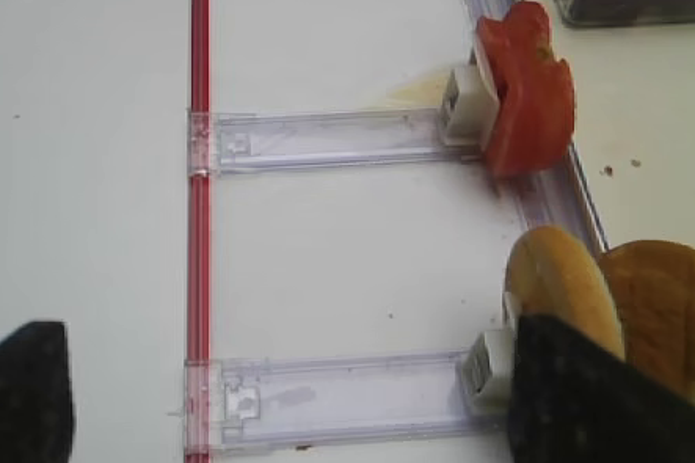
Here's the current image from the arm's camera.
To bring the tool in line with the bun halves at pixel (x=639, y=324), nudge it right.
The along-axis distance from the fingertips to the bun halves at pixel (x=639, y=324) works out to 146 millimetres.
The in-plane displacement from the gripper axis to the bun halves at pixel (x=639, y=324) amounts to 131 millimetres to the right and 80 millimetres down.
